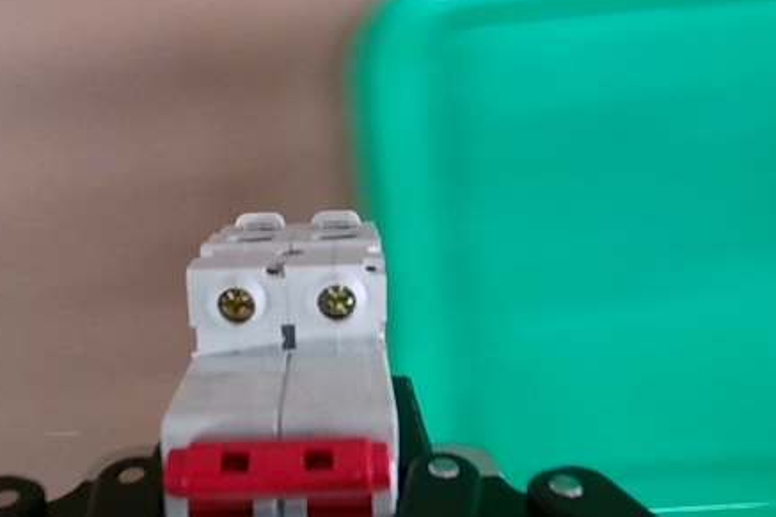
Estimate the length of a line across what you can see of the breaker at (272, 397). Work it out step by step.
Actual size ≈ 3.7 cm
Endpoints: (174, 397), (393, 397)
Size in the image = 393 − 174 = 219 px
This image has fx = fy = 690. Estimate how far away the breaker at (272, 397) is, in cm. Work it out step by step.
Depth = focal length × actual size / size in the image = 690 × 3.7 / 219 = 11.7 cm
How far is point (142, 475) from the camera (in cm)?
11.5
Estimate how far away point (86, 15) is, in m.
0.256
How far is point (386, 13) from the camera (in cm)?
22.8
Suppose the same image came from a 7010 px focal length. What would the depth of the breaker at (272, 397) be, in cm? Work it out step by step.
Depth = focal length × actual size / size in the image = 7010 × 3.7 / 219 = 118.4 cm
